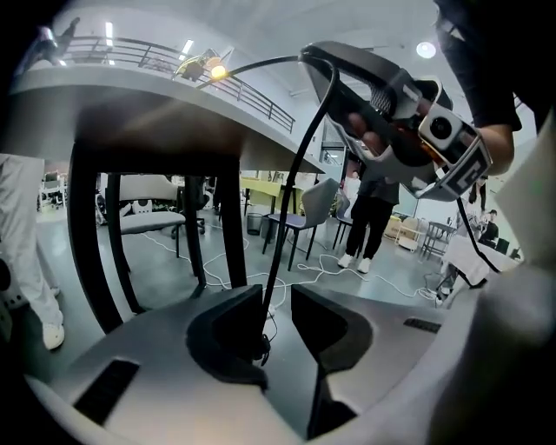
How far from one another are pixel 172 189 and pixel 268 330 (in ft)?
3.571

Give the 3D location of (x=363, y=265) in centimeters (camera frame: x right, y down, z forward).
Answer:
(89.5, 45.9, 119.5)

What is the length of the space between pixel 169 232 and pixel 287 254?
1.487 meters

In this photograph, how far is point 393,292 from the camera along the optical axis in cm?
88.3

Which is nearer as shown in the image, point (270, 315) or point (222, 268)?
point (270, 315)

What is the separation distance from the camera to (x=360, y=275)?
1149 mm

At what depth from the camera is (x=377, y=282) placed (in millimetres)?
1043

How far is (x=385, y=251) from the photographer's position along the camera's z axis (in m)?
1.866

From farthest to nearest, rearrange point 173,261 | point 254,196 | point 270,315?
point 254,196 > point 173,261 > point 270,315

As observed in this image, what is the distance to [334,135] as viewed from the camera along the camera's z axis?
4.065m

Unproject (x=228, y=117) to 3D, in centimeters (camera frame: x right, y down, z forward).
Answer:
(-4.6, -9.7, 9.9)

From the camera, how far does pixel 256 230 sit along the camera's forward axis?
1.800m

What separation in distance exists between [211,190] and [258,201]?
1468mm

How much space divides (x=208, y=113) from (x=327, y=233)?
8.253 ft

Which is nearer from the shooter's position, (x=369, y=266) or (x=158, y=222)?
(x=158, y=222)

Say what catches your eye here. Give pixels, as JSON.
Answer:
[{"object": "warm glow", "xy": [217, 71]}]

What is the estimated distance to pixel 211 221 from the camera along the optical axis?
2.070 meters

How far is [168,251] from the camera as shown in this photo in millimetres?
1016
